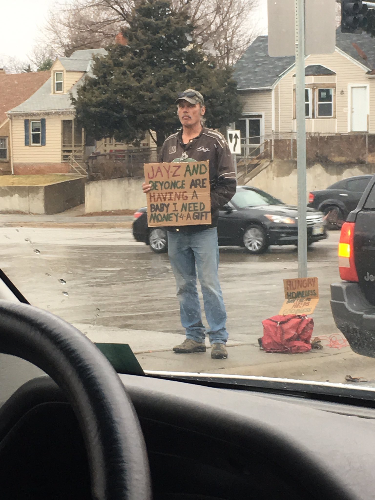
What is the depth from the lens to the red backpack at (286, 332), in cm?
450.4
